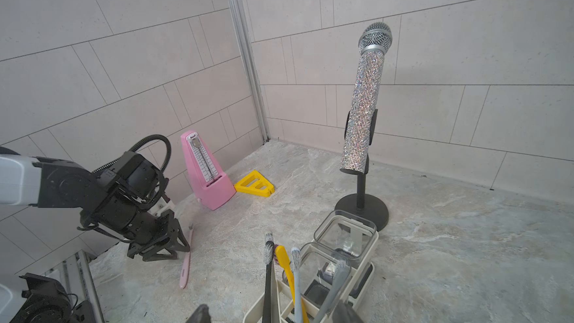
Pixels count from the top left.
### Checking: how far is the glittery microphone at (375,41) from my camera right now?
In this image, the depth of the glittery microphone is roughly 349 mm.

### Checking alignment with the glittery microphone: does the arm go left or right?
To bring the tool in line with the glittery microphone, nudge it right.

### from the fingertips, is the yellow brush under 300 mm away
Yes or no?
yes

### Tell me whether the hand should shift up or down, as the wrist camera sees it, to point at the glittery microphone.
In image space, the end effector points at the glittery microphone after moving up.

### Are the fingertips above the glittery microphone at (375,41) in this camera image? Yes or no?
No.

